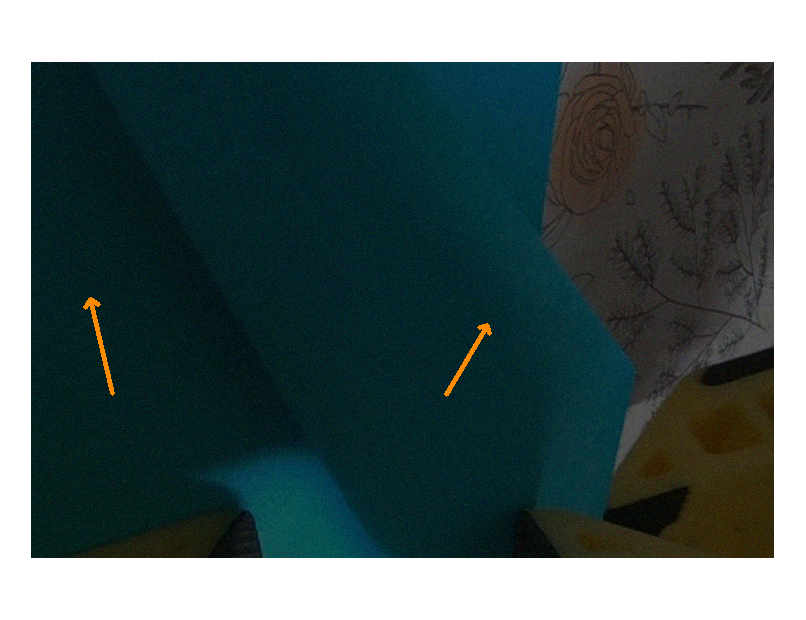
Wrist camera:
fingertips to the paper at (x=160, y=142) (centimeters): 6.1
